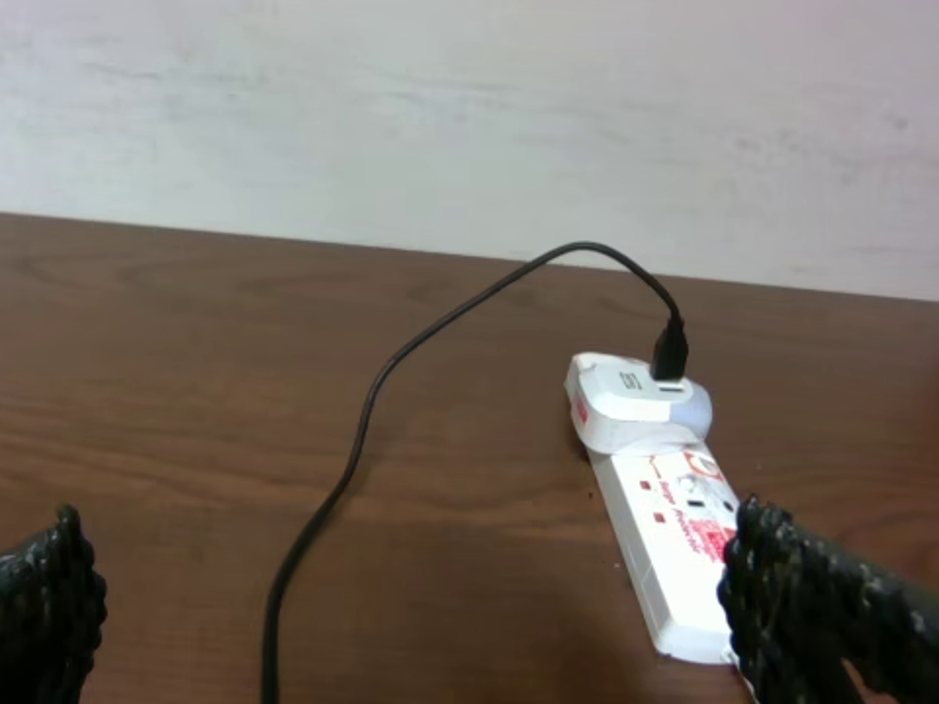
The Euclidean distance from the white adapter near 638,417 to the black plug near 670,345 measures 4.4 centimeters.
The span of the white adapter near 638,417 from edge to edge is 6.4 centimeters.
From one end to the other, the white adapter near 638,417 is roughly 15.3 centimeters.
